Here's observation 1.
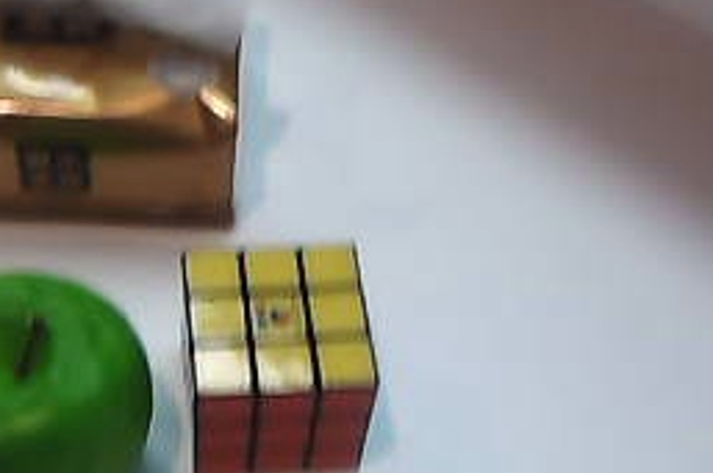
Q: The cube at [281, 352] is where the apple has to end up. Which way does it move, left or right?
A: Right.
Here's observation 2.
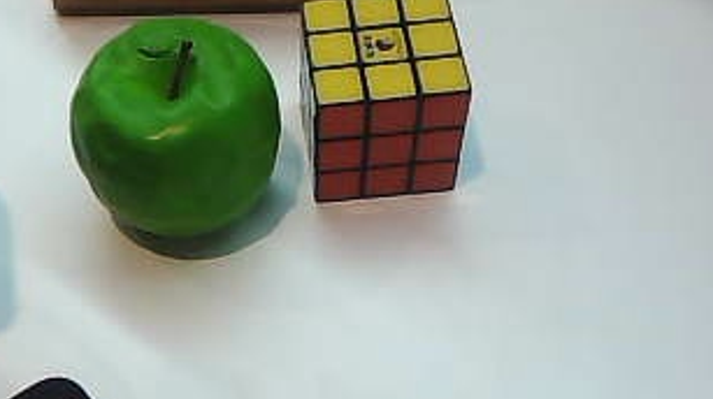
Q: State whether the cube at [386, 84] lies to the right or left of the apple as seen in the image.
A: Right.
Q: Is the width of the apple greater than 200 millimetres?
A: No.
